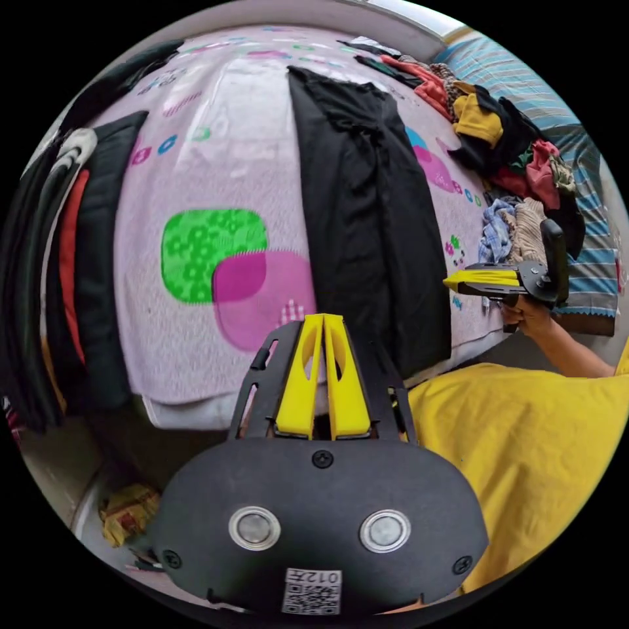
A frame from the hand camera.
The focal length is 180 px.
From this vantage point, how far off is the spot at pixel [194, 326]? Around 202 mm.
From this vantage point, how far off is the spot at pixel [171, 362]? Around 188 mm.
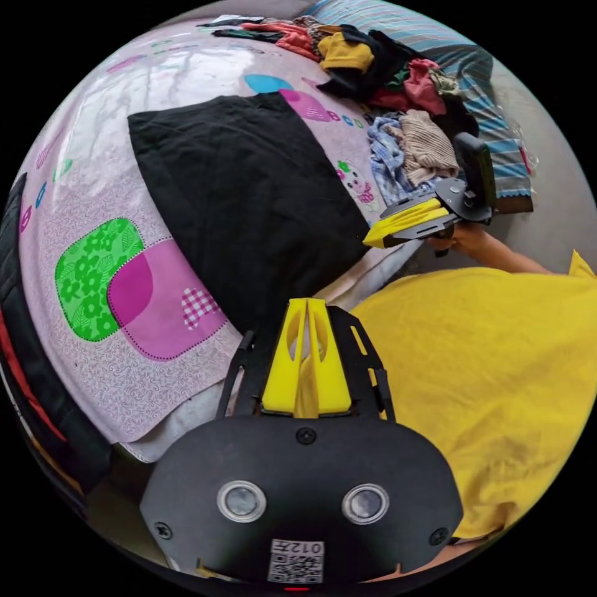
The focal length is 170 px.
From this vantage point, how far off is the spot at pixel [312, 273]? Around 249 mm.
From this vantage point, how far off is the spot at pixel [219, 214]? Around 185 mm.
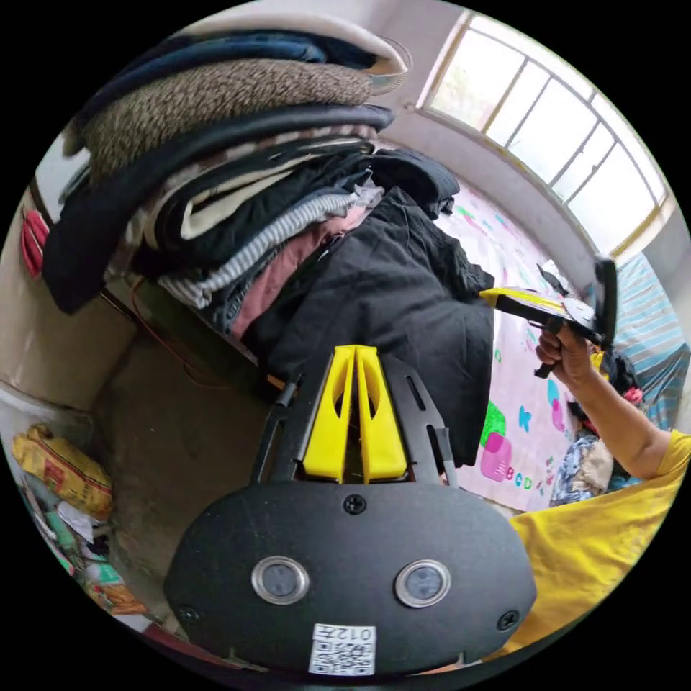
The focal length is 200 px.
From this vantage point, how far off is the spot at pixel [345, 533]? Around 40 mm.
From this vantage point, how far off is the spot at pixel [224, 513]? Around 40 mm.
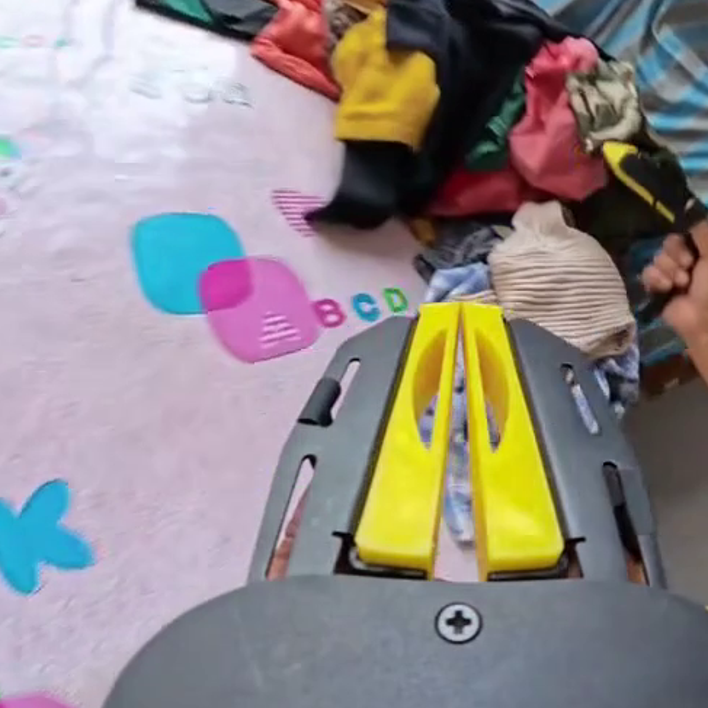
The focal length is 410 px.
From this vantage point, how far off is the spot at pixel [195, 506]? Around 328 mm.
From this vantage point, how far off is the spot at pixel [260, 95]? Around 619 mm.
